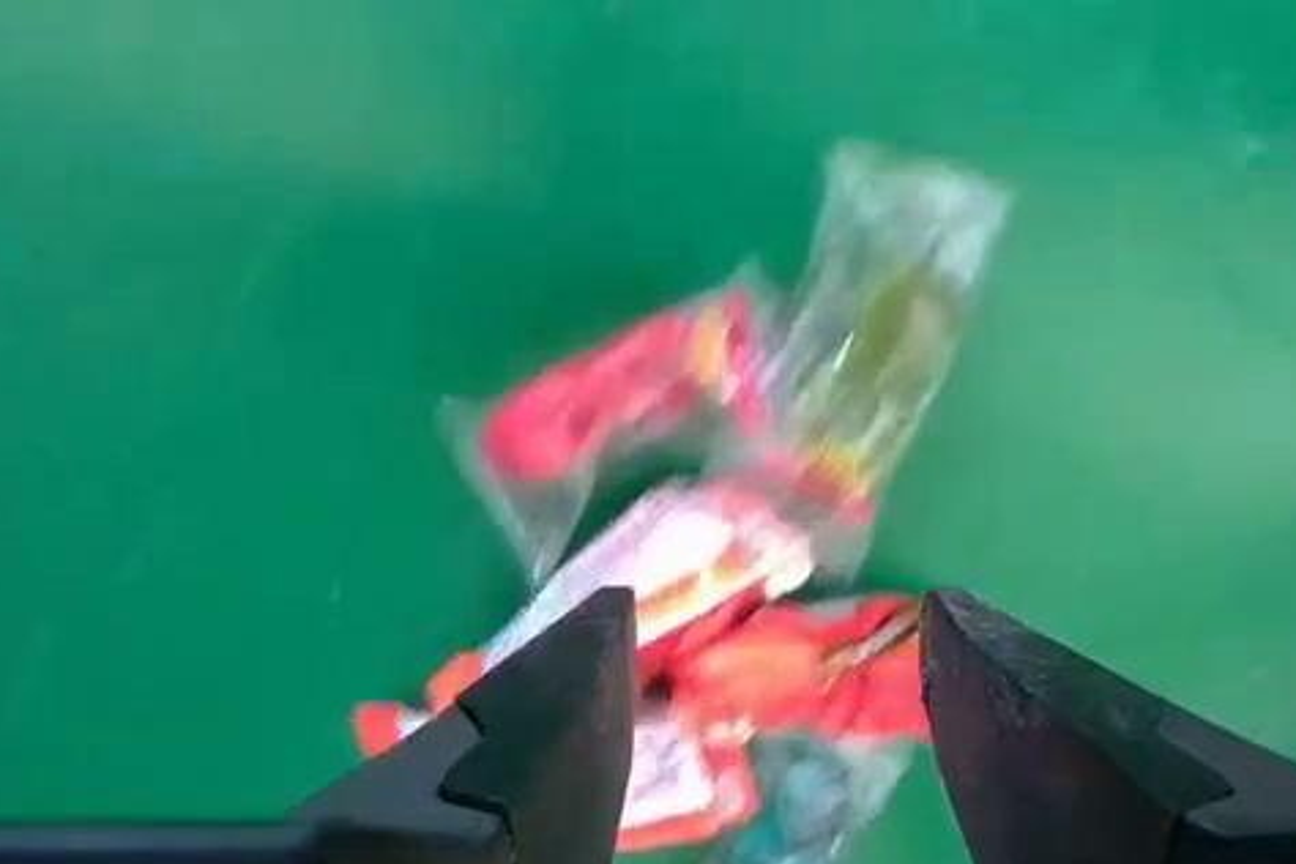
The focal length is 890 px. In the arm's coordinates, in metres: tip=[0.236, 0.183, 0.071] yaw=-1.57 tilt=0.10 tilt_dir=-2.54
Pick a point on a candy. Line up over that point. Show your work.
Candy: pixel (709, 586)
Going straight down, the gripper lands at: (754, 438)
Gap right in the picture ~ -0.009 m
Gap up in the picture ~ -0.028 m
Picture right, in the arm's axes = (cos(yaw), sin(yaw)) = (cos(-1.57), sin(-1.57)) = (0.001, -1.000)
Picture up, in the arm's axes = (-sin(yaw), cos(yaw)) = (1.000, 0.001)
Move = gap right * picture right + gap up * picture up = -0.009 * (0.001, -1.000) + (-0.028) * (1.000, 0.001) = (-0.028, 0.009) m
Goal = tip + move = (0.236, 0.183) + (-0.028, 0.009) = (0.208, 0.192) m
Distance to move = sqrt((-0.028)**2 + 0.009**2) = 0.029 m
Lined up to begin with (within 0.02 m)? 0.029 >= 0.02, so no
